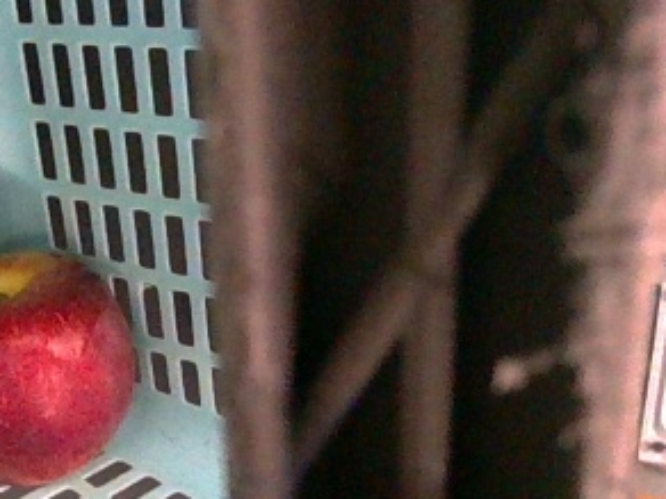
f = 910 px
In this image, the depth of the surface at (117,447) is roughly 0.321 metres.
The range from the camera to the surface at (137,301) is 0.315 metres.
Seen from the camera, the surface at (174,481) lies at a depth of 0.306 metres.
